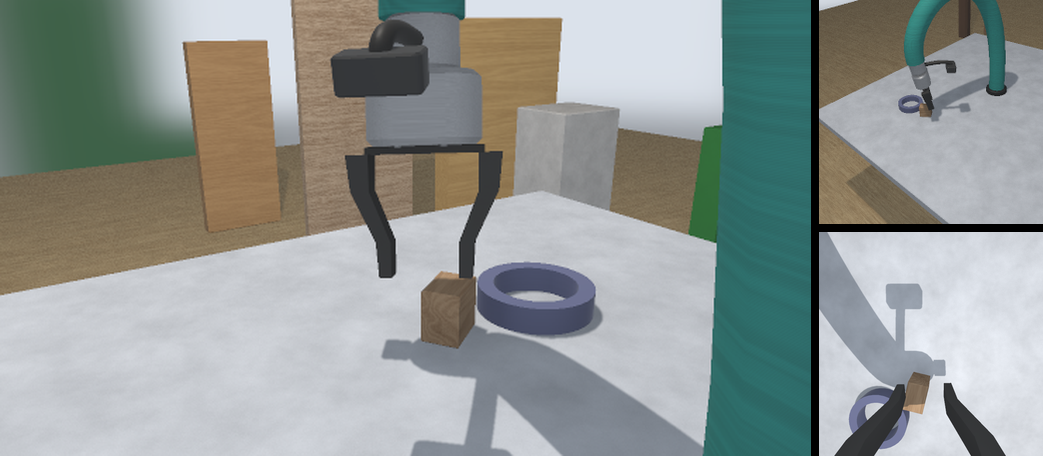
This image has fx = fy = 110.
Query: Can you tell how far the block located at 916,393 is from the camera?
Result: 0.171m
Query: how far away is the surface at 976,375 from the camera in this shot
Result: 0.211m
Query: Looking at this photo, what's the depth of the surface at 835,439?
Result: 0.238m
